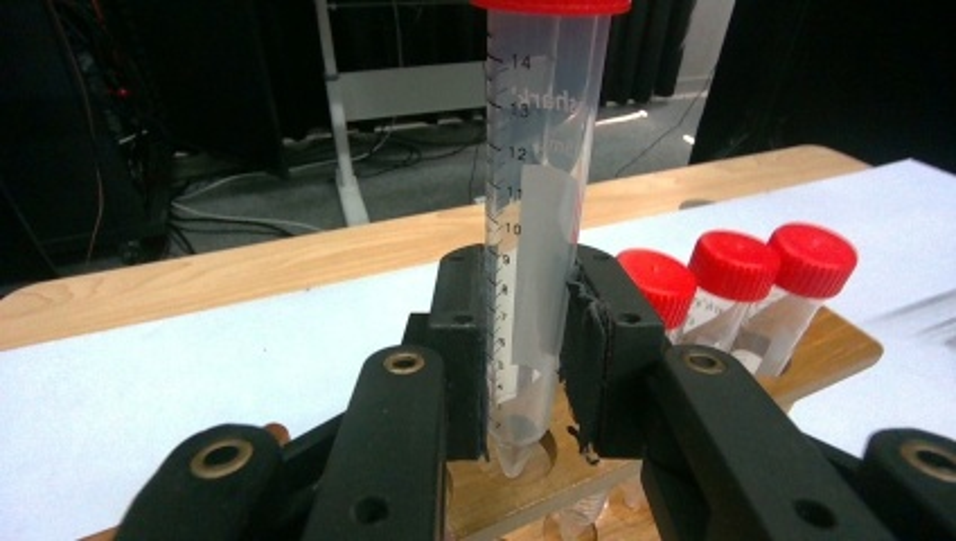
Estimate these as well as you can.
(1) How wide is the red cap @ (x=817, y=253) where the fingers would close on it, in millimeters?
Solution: Approximately 18 millimeters.
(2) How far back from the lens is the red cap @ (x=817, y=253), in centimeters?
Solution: 12.7 centimeters, roughly.
